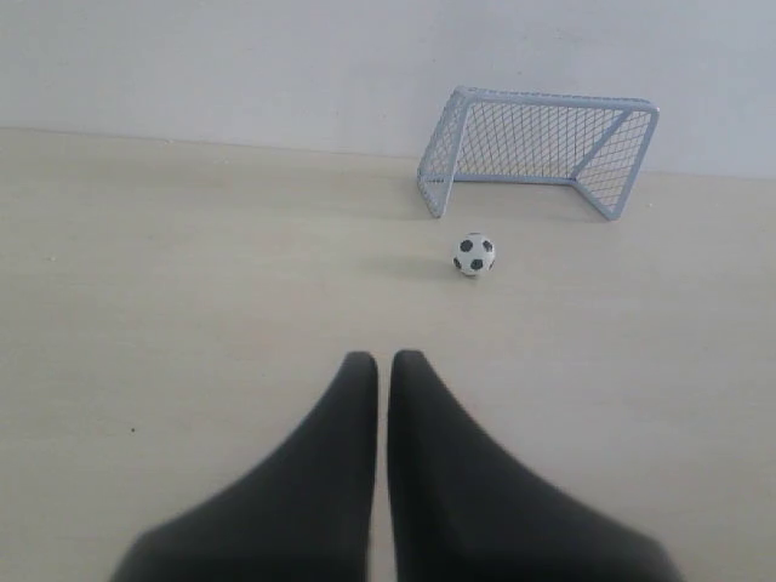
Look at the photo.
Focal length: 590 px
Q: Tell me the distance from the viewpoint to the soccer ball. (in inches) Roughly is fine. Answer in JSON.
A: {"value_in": 19}
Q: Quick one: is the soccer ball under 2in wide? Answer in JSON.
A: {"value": true}
